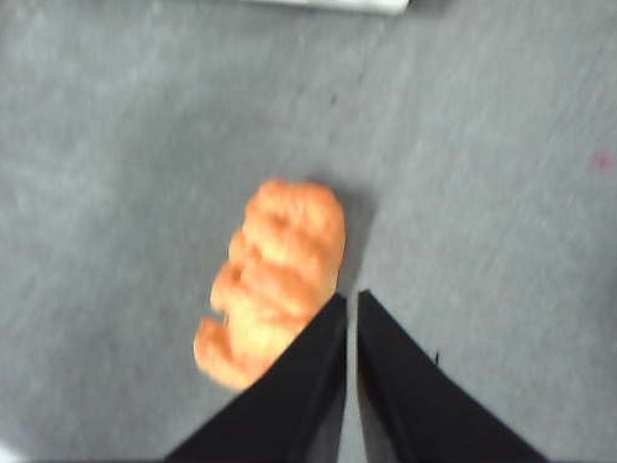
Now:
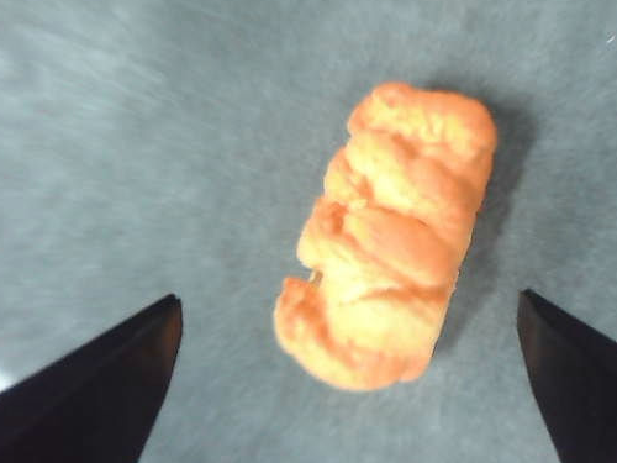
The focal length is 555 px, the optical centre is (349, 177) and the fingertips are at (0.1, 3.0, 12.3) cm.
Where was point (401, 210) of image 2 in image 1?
[278, 263]
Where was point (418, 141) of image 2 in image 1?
[289, 217]
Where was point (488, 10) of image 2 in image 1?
[342, 130]
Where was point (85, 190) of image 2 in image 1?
[52, 280]
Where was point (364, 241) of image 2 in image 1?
[254, 286]
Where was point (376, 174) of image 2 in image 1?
[262, 241]
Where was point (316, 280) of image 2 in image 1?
[226, 324]
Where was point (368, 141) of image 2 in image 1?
[255, 219]
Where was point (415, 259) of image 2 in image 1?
[287, 295]
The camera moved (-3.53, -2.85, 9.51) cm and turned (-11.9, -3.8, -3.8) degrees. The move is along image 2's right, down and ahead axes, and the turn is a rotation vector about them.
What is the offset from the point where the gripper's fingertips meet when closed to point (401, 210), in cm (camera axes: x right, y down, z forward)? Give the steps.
In image 1: (278, 263)
Lens distortion: small
Without the rotation = (278, 263) rotated by (11.9, 3.8, 3.8) degrees = (314, 143)
Shift in x = 314 - 401 = -87 px
Pixels from centre = 314 - 349 = -35 px
Depth = (focal length * move right - pixels from centre * move ahead) / shift = (555 * (-3.53) - (-35) * 9.51) / (-87) = (-1959.15 - (-332.85)) / (-87) = -1626.3 / (-87) = 18.7 cm
Right of the camera = (x - centre x) * depth / focal length = (401 - 349) * 18.7 / 555 = 1.8 cm
Down from the camera = (y - centre y) * depth / focal length = (210 - 177) * 18.7 / 555 = 1.1 cm
From the fingertips = (right, down, depth) - fingertips = (1.8, 1.1, 18.7) - (0.1, 3.0, 12.3) = (1.7, -1.9, 6.4) cm
Between the fingers? no
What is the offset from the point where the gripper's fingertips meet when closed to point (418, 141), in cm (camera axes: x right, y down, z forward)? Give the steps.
In image 1: (289, 217)
Lens distortion: small
Without the rotation = (289, 217) rotated by (11.9, 3.8, 3.8) degrees = (327, 98)
Shift in x = 327 - 418 = -91 px
Pixels from centre = 327 - 349 = -22 px
Depth = (focal length * move right - pixels from centre * move ahead) / shift = (555 * (-3.53) - (-22) * 9.51) / (-91) = (-1959.15 - (-209.22)) / (-91) = -1749.93 / (-91) = 19.2 cm
Right of the camera = (x - centre x) * depth / focal length = (418 - 349) * 19.2 / 555 = 2.4 cm
Down from the camera = (y - centre y) * depth / focal length = (141 - 177) * 19.2 / 555 = -1.2 cm
From the fingertips = (right, down, depth) - fingertips = (2.4, -1.2, 19.2) - (0.1, 3.0, 12.3) = (2.3, -4.2, 6.9) cm
Between the fingers? no
